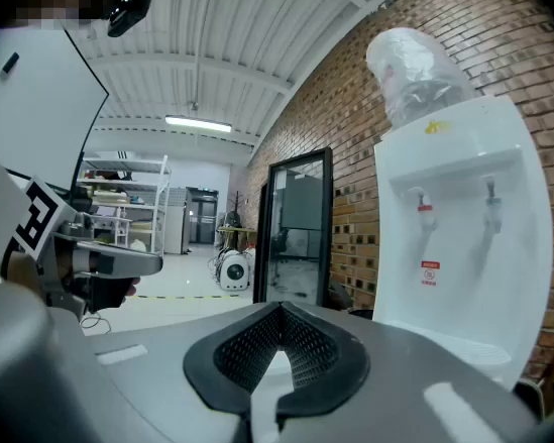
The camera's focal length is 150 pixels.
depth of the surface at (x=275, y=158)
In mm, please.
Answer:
2073 mm
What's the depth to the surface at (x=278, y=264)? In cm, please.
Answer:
78.5 cm
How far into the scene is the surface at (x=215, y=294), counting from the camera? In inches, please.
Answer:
55.3 in
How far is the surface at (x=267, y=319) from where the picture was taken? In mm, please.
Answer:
86 mm
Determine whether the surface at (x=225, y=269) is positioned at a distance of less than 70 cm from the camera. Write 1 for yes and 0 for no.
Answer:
0
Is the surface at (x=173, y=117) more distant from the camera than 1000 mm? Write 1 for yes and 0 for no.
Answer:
1
